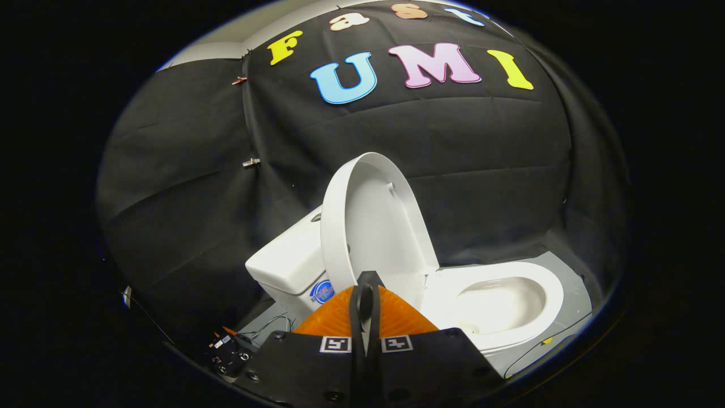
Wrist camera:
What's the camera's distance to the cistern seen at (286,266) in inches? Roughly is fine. About 10 inches from the camera.
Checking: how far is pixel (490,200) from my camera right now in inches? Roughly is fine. The depth is 30 inches.
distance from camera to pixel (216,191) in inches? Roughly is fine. Approximately 31 inches.
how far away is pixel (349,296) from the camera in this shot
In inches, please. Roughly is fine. Its depth is about 5 inches.
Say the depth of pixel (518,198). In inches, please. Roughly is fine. Roughly 28 inches from the viewpoint.
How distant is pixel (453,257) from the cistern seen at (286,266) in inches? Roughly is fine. Around 38 inches, point to point.
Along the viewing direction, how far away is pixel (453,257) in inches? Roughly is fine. Looks like 38 inches.
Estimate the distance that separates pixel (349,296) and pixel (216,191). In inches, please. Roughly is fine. Around 42 inches, point to point.
